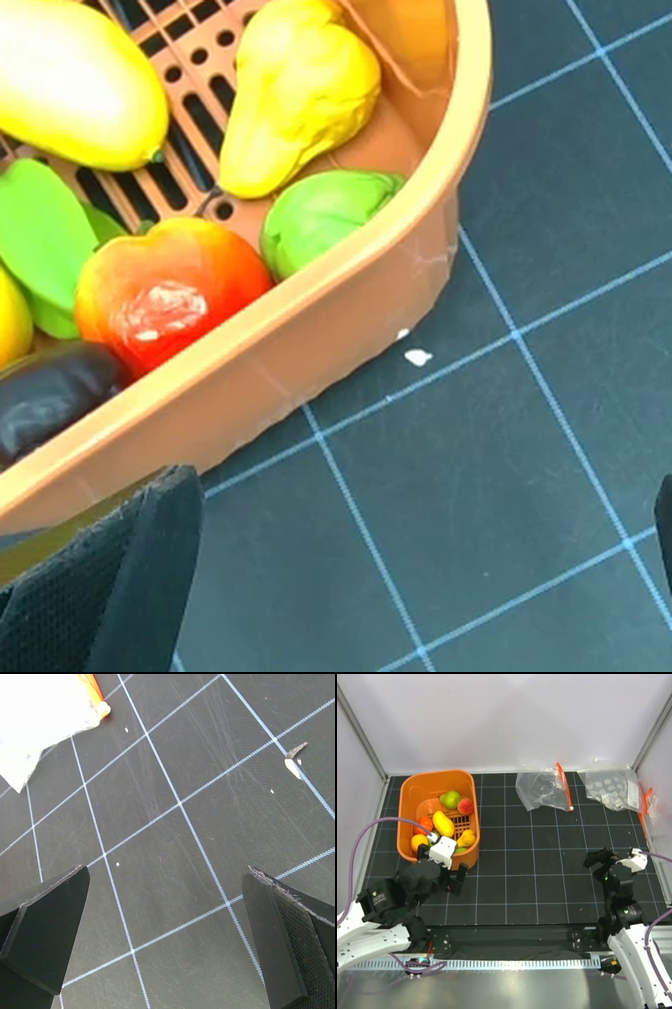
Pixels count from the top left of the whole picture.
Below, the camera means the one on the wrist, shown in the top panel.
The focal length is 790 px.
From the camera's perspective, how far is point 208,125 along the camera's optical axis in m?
0.40

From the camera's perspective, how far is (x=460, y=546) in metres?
0.35

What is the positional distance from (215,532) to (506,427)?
145 mm

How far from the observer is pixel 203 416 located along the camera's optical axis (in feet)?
0.90

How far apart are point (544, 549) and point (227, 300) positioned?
17.6cm

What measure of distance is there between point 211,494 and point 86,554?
0.916ft

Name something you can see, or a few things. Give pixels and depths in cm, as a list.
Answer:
- dark fruit (35, 402): 26.4 cm

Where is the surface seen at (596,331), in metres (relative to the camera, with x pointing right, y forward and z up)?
(0.121, 0.356, 0.002)

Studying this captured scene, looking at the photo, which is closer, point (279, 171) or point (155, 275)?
point (155, 275)

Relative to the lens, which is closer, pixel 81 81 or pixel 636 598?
pixel 636 598

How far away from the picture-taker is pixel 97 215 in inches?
14.64

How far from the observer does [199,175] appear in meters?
0.40

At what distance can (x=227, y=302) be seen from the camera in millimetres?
297

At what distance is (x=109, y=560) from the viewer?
4.37 inches

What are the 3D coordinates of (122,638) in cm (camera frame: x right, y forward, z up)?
(-3.0, 11.5, -4.4)

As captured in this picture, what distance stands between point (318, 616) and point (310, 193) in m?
0.19

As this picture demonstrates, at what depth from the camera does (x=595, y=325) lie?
0.36 metres

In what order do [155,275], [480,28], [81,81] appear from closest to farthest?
[480,28] → [155,275] → [81,81]
